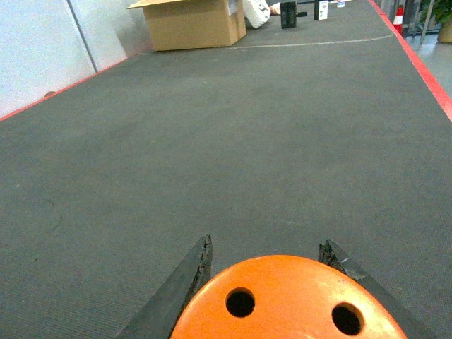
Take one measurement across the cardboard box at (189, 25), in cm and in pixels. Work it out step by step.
True span ≈ 50.5 cm
Opposite edges: (147, 25), (244, 25)
Apparent span = 244 - 147 = 97 px
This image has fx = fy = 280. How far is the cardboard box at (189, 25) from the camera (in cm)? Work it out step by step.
Distance = focal length × true span / apparent span = 280 × 50.5 / 97 = 145.8 cm
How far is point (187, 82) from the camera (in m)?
1.00
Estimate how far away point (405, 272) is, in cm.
30.7
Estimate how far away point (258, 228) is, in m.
0.39
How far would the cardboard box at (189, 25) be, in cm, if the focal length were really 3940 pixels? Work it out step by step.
Distance = focal length × true span / apparent span = 3940 × 50.5 / 97 = 2051.2 cm
